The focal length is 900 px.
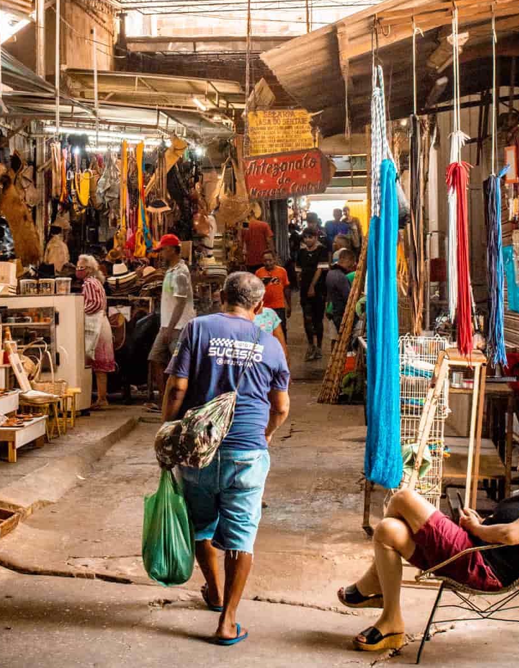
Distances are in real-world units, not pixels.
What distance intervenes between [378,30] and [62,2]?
33.6 feet

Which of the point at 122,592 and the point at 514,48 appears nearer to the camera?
the point at 122,592

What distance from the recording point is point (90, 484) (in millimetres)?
8785

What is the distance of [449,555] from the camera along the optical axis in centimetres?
465

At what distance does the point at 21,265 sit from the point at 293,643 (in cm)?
996

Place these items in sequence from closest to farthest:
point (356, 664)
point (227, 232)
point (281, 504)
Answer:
point (356, 664) < point (281, 504) < point (227, 232)

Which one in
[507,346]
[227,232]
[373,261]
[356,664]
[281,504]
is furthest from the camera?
[227,232]

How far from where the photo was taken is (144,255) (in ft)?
47.2

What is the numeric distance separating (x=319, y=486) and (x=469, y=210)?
178 inches

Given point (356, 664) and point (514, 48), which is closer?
point (356, 664)

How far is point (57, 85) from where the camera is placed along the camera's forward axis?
12366 millimetres

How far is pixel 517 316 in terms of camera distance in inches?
379

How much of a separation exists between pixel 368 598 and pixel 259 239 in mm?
11257

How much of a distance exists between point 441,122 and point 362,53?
230 inches

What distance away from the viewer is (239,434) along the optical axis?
491 cm

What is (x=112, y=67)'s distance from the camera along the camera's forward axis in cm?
1829

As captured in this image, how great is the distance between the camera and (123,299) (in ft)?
44.5

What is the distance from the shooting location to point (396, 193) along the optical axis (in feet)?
21.0

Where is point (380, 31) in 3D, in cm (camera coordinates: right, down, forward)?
(93, -233, 687)

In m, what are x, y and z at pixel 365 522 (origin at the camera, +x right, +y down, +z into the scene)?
(0.81, 1.44, 6.96)

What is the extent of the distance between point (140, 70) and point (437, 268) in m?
9.89

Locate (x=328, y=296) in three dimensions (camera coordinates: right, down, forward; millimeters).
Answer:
(1152, -624, 14994)

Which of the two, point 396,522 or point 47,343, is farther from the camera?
point 47,343
